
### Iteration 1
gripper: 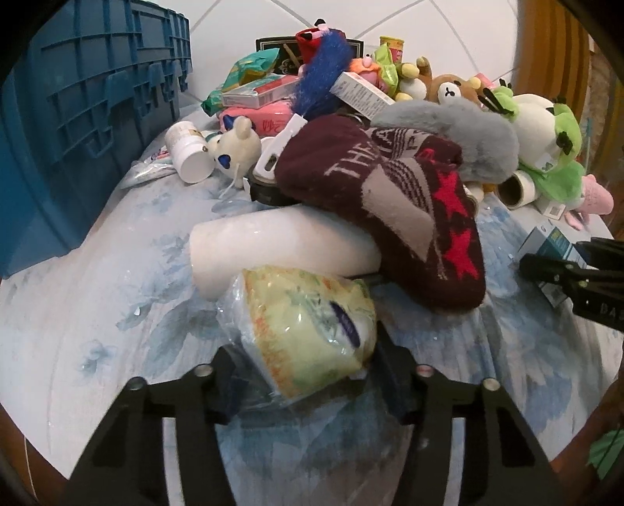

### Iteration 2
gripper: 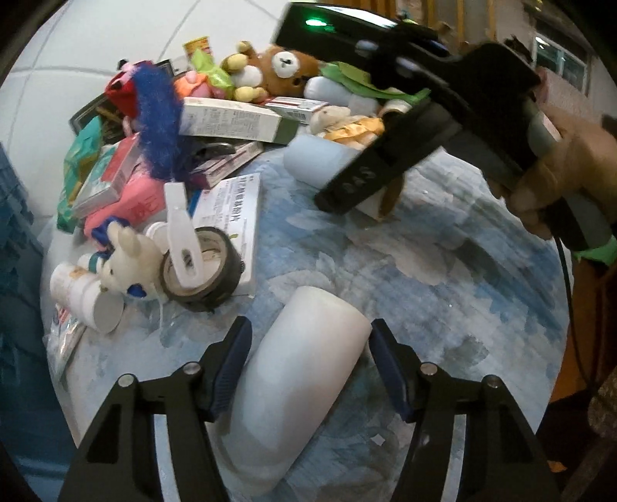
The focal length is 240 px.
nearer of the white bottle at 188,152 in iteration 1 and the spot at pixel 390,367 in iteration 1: spot at pixel 390,367 in iteration 1
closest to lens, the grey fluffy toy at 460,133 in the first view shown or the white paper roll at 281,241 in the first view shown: white paper roll
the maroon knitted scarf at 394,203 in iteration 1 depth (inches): 4
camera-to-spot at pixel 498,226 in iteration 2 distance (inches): 7
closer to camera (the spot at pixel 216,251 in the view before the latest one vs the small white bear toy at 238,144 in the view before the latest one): spot at pixel 216,251 in the view before the latest one
